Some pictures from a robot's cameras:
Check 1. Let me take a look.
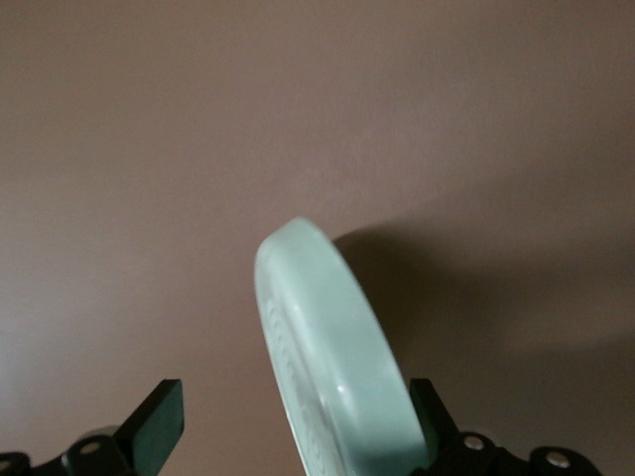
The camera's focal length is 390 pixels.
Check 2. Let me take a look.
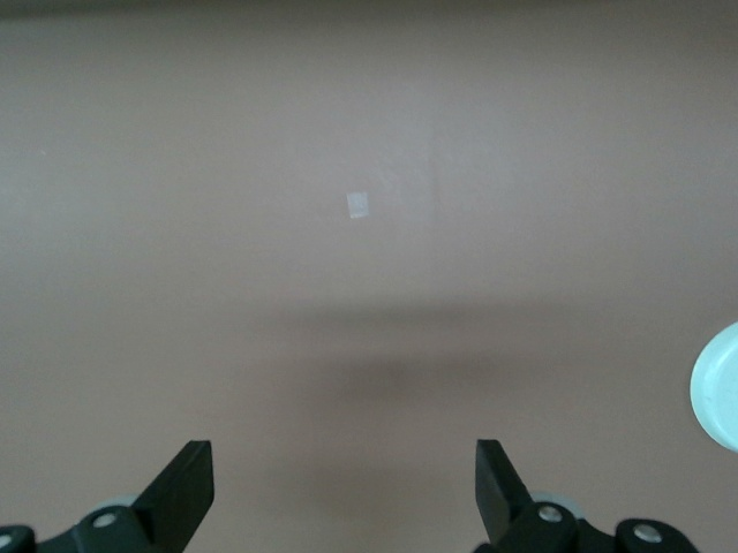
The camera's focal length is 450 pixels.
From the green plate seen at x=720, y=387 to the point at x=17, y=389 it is 36.7 in.
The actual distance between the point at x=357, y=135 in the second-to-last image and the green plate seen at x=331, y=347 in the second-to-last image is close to 6.6 in.
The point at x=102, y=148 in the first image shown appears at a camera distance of 14.3 in.
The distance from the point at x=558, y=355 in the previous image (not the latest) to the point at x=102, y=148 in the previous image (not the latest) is 15.9 in.
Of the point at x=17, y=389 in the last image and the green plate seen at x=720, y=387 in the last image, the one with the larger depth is the point at x=17, y=389 in the last image.
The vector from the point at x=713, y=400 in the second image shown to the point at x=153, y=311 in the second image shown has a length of 28.3 in.
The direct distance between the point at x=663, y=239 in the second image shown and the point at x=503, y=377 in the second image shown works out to 10.1 in.
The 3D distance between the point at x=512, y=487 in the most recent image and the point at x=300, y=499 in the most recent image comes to 22.7 in.
